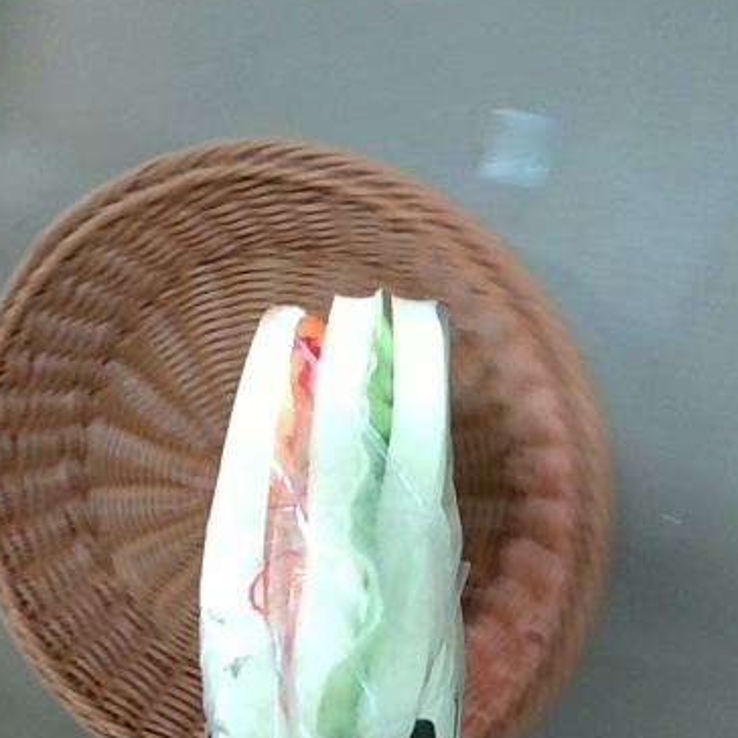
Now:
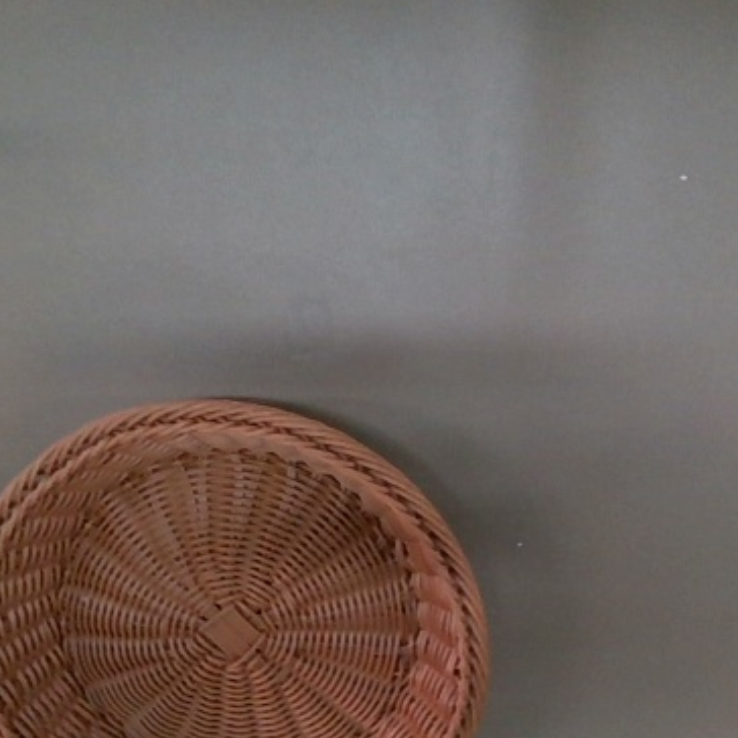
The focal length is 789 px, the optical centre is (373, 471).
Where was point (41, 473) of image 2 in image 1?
[135, 186]
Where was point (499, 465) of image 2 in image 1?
[686, 408]
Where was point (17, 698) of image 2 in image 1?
[7, 459]
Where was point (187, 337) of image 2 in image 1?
[366, 112]
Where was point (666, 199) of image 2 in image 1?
out of view
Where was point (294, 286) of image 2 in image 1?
[519, 89]
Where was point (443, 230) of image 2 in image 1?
[737, 72]
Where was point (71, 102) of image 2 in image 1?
out of view
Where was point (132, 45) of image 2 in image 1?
out of view
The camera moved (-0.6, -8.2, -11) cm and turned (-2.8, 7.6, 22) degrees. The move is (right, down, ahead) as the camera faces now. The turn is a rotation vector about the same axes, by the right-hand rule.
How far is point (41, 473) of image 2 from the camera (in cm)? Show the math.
Same point in image 1: (135, 186)
Lens distortion: small
With the camera's turn undone = (135, 186) rotated by (2.8, -7.6, -22) degrees = (-94, 264)
Shift in y = 264 - 473 = -209 px
Pixels from centre = 264 - 471 = -207 px
Depth = (focal length * move down - pixels from centre * move ahead) / shift = (789 * (-8.2) - (-207) * (-11)) / (-209) = (-6469.8 - 2277) / (-209) = -8746.8 / (-209) = 41.9 cm
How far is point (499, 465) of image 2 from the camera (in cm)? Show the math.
Same point in image 1: (686, 408)
Lens distortion: small
With the camera's turn undone = (686, 408) rotated by (2.8, -7.6, -22) degrees = (523, 283)
Shift in y = 283 - 465 = -182 px
Pixels from centre = 283 - 471 = -188 px
Depth = (focal length * move down - pixels from centre * move ahead) / shift = (789 * (-8.2) - (-188) * (-11)) / (-182) = (-6469.8 - 2068) / (-182) = -8537.8 / (-182) = 46.9 cm
